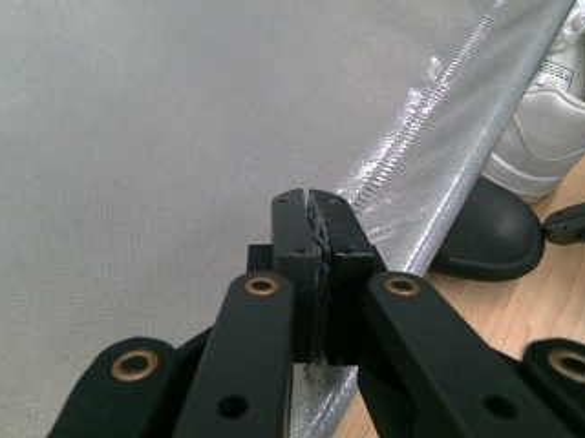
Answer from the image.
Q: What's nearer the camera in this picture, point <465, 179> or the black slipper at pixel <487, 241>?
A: point <465, 179>
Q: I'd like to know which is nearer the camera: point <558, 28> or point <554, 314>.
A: point <558, 28>
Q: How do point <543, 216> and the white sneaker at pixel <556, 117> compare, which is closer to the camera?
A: white sneaker at pixel <556, 117>
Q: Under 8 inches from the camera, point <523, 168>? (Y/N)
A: N
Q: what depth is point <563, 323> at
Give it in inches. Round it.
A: 12
